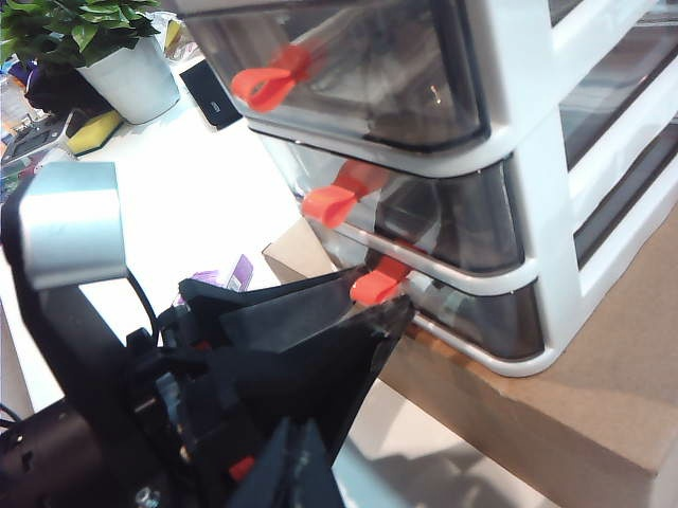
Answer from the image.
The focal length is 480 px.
Pick the nearer of the spot at pixel [323, 151] and the drawer at [530, 212].
The drawer at [530, 212] is the nearer one.

Please report how much more distance separates the camera from the spot at pixel [634, 406] than from the spot at pixel [536, 89].
It's 1.9in deeper.

Tell me the distance between the camera and the spot at pixel [256, 422].
That's 6.1in.

Could you estimate how far the spot at pixel [436, 51] is from the camera?
That's 4.2in.

